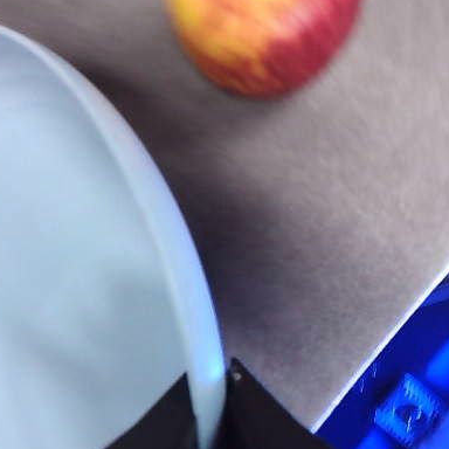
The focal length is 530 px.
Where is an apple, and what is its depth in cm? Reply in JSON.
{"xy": [261, 41], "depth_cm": 18.7}
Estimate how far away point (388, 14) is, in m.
0.225
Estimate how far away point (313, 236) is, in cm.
22.0
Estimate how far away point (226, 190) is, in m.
0.230
